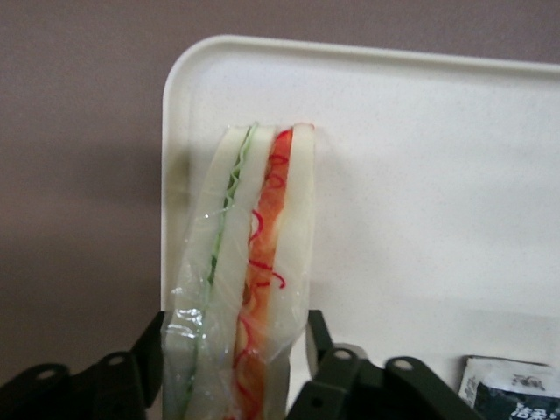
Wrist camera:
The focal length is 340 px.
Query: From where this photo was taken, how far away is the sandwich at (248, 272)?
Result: Approx. 14.7cm
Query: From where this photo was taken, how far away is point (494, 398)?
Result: Approx. 18.9cm
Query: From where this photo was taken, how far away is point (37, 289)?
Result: Approx. 22.7cm
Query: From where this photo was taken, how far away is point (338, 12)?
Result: Approx. 17.1cm
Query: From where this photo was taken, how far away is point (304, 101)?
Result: Approx. 18.1cm
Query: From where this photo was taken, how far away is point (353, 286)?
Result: Approx. 20.4cm
